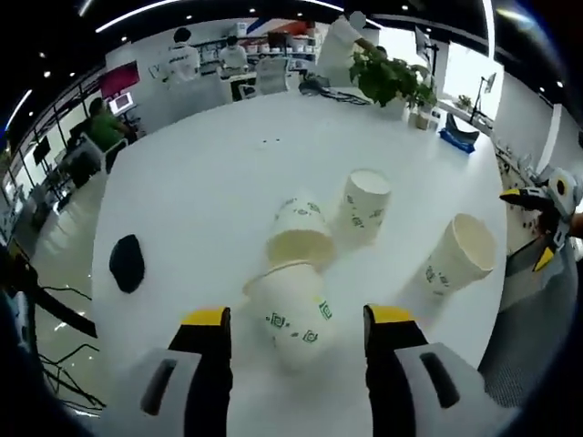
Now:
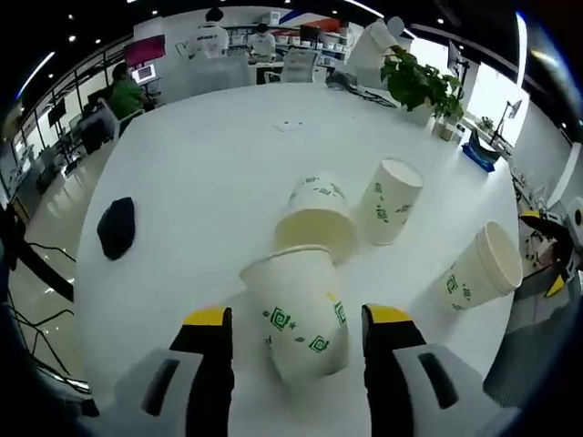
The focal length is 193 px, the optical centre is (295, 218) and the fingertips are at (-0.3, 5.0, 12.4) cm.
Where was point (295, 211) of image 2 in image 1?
[279, 232]
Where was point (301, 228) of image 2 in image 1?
[286, 244]
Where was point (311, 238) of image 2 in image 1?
[296, 252]
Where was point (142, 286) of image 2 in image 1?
[158, 312]
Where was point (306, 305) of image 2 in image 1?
[297, 308]
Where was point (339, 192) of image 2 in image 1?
[315, 209]
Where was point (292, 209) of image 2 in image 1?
[276, 231]
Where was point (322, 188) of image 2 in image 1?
[299, 209]
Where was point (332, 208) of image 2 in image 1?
[309, 227]
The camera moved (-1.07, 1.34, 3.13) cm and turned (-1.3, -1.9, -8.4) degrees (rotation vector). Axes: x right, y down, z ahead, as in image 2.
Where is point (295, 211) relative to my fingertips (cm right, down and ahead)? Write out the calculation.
Match in image 1: (279, 232)
Lens distortion: small
Without the rotation = (279, 232) rotated by (1.3, 1.9, 8.4) degrees = (284, 226)
Disparity in y = 226 − 211 = 15 px
Pixels from centre = 226 − 218 = 8 px
Depth = (focal length × move down − pixels from centre × move ahead) ÷ disparity = (193 × 1.34 − 8 × 3.13) ÷ 15 = (258.62 − 25.04) ÷ 15 = 233.58 ÷ 15 = 15.6 cm
Right of the camera = (x − centre x) × depth ÷ focal length = (295 − 295) × 15.6 ÷ 193 = 0.0 cm
Down from the camera = (y − centre y) × depth ÷ focal length = (211 − 218) × 15.6 ÷ 193 = -0.6 cm
Offset = (right, down, depth) − fingertips = (0.0, -0.6, 15.6) − (-0.3, 5.0, 12.4) = (0.3, -5.6, 3.2) cm
Between the fingers? no
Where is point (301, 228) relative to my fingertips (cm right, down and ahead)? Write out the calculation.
Match in image 1: (286, 244)
Lens distortion: small
Without the rotation = (286, 244) rotated by (1.3, 1.9, 8.4) degrees = (289, 238)
Disparity in x = 289 − 301 = -12 px
Pixels from centre = 289 − 295 = -6 px
Depth = (focal length × move right − pixels from centre × move ahead) ÷ disparity = (193 × (-1.07) − (-6) × 3.13) ÷ (-12) = (-206.51 − (-18.78)) ÷ (-12) = -187.73 ÷ (-12) = 15.6 cm
Right of the camera = (x − centre x) × depth ÷ focal length = (301 − 295) × 15.6 ÷ 193 = 0.5 cm
Down from the camera = (y − centre y) × depth ÷ focal length = (228 − 218) × 15.6 ÷ 193 = 0.8 cm
Offset = (right, down, depth) − fingertips = (0.5, 0.8, 15.6) − (-0.3, 5.0, 12.4) = (0.8, -4.2, 3.2) cm
Between the fingers? no
